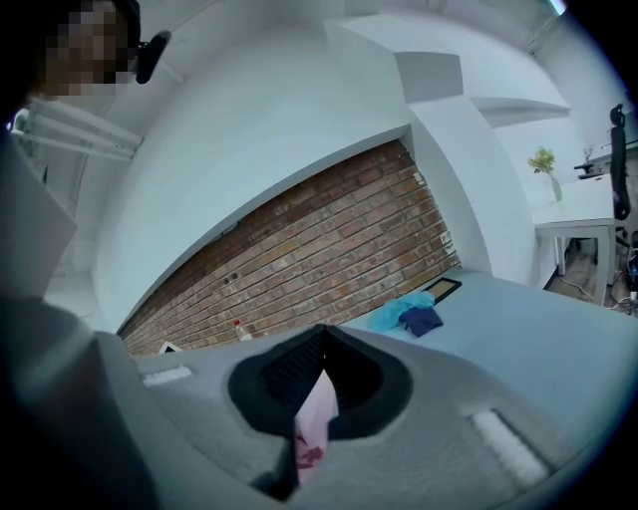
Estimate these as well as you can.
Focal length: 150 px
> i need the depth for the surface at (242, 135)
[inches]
Somewhere near 21.4 inches.
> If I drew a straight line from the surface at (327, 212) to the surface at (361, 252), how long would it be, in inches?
~9.1 inches
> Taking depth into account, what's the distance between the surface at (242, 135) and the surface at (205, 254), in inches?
They're about 26.0 inches apart.
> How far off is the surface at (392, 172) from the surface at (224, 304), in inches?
approx 43.7 inches
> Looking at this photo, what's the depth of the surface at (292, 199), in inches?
Close to 26.5 inches.
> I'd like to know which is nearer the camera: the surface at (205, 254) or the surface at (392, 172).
I'd say the surface at (392, 172).
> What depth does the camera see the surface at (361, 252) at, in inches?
Roughly 25.6 inches from the viewpoint.
